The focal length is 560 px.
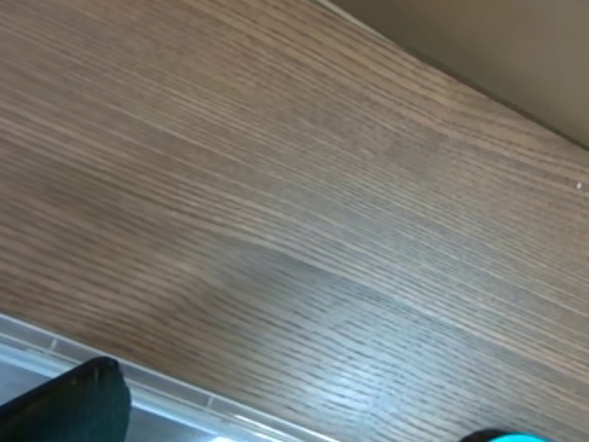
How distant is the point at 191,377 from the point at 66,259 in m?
0.09

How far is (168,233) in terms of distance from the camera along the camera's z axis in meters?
0.35

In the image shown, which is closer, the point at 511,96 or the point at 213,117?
the point at 213,117

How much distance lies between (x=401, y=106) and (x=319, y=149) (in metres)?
0.07

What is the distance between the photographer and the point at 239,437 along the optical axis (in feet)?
1.06

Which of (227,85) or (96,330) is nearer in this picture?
(96,330)

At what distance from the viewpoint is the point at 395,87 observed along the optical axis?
0.39 m

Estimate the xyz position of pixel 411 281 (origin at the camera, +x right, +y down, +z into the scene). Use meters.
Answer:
(0.076, 0.039, 0.359)

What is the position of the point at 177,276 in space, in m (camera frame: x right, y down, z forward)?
(-0.065, 0.031, 0.342)

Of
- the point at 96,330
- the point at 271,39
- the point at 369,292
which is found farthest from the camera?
the point at 271,39

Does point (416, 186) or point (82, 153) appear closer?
point (82, 153)

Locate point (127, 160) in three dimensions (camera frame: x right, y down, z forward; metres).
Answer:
(-0.096, -0.036, 0.352)

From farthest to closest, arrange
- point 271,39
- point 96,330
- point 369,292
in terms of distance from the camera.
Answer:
point 271,39
point 369,292
point 96,330

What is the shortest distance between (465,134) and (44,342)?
0.937 feet

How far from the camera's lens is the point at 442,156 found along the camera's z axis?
1.249ft

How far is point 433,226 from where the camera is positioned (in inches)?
14.53

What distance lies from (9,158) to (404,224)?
0.23m

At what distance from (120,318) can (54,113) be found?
0.411 feet

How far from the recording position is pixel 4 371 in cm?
31.7

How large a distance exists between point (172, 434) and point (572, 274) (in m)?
0.28

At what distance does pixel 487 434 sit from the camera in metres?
0.34

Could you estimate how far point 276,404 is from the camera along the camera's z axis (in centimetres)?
33.4

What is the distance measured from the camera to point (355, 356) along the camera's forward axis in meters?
0.34
